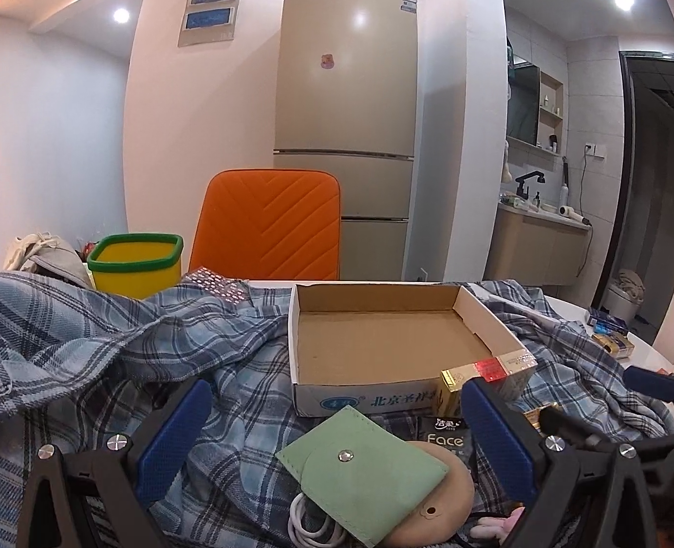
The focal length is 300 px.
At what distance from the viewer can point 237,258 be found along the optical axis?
2.248ft

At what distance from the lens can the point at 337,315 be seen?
388 millimetres

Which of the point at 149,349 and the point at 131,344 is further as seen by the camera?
the point at 149,349

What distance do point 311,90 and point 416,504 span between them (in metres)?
1.12

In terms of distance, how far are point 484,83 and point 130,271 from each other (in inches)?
57.03

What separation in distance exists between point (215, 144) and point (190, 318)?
1408 millimetres

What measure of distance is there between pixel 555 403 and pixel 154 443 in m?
0.35

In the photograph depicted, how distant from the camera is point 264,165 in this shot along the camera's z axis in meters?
1.46

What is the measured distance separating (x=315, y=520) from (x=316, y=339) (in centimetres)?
21.2

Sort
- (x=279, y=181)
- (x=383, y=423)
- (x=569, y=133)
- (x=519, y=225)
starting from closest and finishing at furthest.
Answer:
1. (x=383, y=423)
2. (x=279, y=181)
3. (x=519, y=225)
4. (x=569, y=133)

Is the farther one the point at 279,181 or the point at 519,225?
the point at 519,225

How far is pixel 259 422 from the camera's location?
0.22 meters

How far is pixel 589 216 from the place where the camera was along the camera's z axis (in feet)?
4.79

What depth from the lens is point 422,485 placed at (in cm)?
13.5

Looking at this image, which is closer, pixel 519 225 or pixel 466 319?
pixel 466 319

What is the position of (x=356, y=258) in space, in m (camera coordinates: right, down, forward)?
(0.076, -0.060, 1.178)

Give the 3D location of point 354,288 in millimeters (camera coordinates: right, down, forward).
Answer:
(23, 19, 393)

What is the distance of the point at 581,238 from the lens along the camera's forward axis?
4.529 ft

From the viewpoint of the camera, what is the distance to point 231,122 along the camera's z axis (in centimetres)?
135.1

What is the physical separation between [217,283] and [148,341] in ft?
0.73

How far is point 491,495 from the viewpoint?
0.500 ft

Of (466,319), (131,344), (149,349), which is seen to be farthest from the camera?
(466,319)

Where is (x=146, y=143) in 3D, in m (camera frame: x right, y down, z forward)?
(-1.046, -0.740, 1.299)
